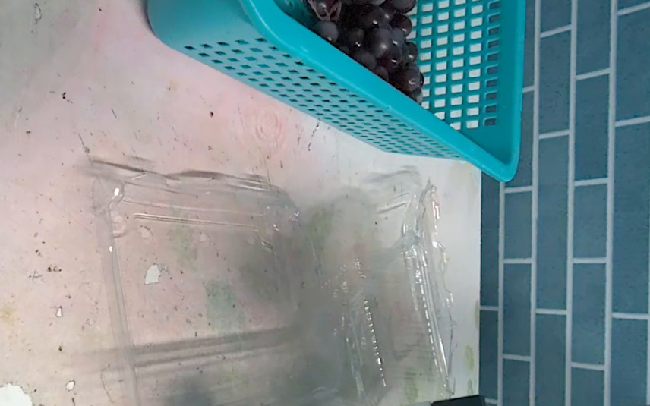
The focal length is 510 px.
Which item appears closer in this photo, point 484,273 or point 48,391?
point 48,391

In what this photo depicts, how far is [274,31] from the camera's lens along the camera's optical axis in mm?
214

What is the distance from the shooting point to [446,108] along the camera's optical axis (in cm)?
49.9

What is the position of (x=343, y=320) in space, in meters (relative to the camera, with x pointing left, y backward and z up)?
(-0.012, -0.438, -0.096)

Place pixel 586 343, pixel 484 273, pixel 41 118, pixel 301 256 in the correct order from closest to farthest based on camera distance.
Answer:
pixel 41 118
pixel 301 256
pixel 586 343
pixel 484 273

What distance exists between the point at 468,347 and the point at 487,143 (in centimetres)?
30.1

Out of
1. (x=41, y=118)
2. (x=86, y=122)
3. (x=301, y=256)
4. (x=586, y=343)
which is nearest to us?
(x=41, y=118)

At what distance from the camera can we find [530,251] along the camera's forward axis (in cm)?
75.9

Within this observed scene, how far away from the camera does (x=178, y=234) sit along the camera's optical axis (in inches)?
11.66

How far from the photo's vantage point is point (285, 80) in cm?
31.6

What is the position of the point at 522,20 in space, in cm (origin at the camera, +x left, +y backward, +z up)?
(-15.9, -49.5, 14.1)

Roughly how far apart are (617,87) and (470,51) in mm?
322

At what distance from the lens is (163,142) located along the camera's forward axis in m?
0.292

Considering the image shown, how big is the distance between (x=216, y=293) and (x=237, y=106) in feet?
0.387

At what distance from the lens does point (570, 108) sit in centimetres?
75.4

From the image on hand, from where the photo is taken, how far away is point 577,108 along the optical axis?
2.460 ft

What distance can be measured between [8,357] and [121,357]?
0.062 m

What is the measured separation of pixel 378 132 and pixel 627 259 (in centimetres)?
44.4

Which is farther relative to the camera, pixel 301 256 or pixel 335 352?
pixel 335 352

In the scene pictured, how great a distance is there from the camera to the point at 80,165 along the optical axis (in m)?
0.246

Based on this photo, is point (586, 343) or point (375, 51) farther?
point (586, 343)

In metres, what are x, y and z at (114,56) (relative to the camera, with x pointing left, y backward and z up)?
(0.116, -0.269, 0.074)

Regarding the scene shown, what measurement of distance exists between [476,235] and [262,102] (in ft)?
1.413
